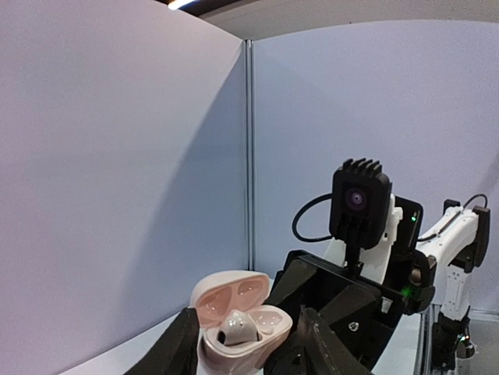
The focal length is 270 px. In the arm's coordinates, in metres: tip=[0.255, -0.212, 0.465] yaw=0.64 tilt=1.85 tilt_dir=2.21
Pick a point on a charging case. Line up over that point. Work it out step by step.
Charging case: at (224, 292)
Where the gripper would land: (247, 330)
Gap right in the picture ≈ -0.010 m
Gap up in the picture ≈ 0.015 m
Picture right, in the arm's axes = (cos(yaw), sin(yaw)) = (cos(0.64), sin(0.64)) = (0.802, 0.597)
Picture up, in the arm's axes = (-sin(yaw), cos(yaw)) = (-0.597, 0.802)
Move = gap right · picture right + gap up · picture up = -0.010 · (0.802, 0.597) + 0.015 · (-0.597, 0.802) = (-0.017, 0.006) m
Goal = tip + move = (0.255, -0.212) + (-0.017, 0.006) = (0.238, -0.206) m
Distance to move = √((-0.017)² + 0.006²) = 0.018 m
Lined up before moving (within 0.02 m)? 0.018 < 0.02, so yes
